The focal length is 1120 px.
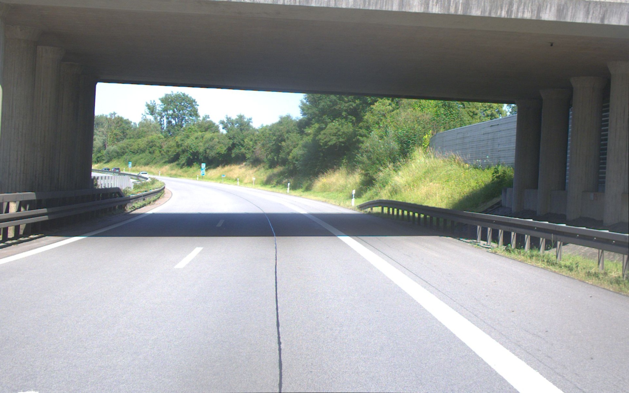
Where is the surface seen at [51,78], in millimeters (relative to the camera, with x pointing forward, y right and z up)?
(33142, -7702, 3342)

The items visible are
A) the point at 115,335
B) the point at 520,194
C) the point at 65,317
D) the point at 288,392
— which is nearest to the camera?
the point at 288,392

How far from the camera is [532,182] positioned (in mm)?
41421

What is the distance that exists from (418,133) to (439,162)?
7.29 metres

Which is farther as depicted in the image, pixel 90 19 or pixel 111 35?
pixel 111 35

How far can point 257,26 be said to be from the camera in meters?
27.3

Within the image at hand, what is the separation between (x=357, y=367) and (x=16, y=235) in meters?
19.4

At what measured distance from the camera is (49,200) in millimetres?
33266

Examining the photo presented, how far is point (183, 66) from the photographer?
1431 inches

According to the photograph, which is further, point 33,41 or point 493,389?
point 33,41

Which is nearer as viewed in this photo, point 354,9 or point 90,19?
point 354,9

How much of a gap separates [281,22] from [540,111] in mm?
17512

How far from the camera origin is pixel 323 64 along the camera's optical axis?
34144mm

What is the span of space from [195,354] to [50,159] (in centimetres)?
2420

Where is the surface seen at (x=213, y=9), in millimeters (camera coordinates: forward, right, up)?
(25408, -2252, 4104)

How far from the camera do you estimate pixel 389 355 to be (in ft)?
32.7

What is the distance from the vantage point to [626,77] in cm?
3053

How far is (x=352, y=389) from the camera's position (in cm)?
826

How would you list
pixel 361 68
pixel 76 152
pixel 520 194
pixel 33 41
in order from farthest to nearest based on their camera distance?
pixel 520 194 > pixel 76 152 > pixel 361 68 > pixel 33 41

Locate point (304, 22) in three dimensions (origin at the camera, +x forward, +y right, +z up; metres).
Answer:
(26.52, -0.18, 3.98)

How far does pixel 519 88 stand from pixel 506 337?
1099 inches

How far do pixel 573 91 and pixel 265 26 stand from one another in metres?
14.3

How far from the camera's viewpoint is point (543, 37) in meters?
26.8
